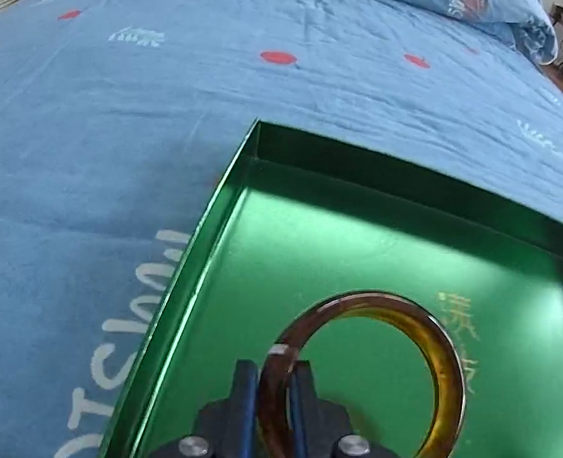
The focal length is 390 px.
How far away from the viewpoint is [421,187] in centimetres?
25.6

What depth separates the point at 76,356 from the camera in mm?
154

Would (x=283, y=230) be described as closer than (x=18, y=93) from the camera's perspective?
Yes

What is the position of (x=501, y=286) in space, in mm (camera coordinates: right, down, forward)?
(147, 35, 227)

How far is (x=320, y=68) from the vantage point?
42.4cm

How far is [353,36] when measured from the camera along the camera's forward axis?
562 mm

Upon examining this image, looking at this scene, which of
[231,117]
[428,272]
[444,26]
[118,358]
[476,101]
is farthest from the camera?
[444,26]

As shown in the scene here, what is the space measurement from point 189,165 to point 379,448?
224 mm

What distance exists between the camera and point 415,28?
71.9 centimetres

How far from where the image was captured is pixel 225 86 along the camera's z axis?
1.147 feet

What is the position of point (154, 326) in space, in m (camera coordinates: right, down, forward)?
(-0.048, 0.036, 0.138)

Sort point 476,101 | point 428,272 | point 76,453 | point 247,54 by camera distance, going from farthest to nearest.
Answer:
1. point 476,101
2. point 247,54
3. point 428,272
4. point 76,453

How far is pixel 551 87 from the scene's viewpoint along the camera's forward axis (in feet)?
2.58

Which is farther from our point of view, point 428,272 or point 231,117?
point 231,117

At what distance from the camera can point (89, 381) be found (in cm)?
14.7

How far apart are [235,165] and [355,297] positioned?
0.390ft

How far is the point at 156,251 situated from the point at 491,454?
8.15 inches

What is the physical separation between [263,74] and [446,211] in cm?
23.5

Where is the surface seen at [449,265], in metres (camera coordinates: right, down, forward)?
(0.107, 0.021, 0.231)

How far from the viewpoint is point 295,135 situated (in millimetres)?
251

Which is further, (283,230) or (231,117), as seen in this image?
(231,117)

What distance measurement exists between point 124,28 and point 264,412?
524mm

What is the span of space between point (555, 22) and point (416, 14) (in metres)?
1.06
